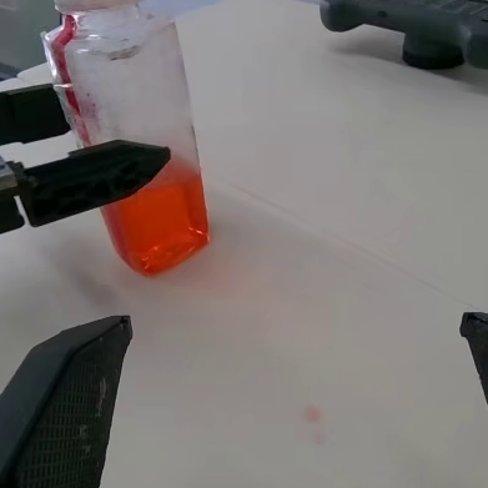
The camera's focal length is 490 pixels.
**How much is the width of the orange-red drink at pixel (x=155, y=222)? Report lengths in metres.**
approximately 0.060 m

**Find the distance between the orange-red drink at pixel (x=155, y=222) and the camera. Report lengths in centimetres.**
approximately 27.1 cm

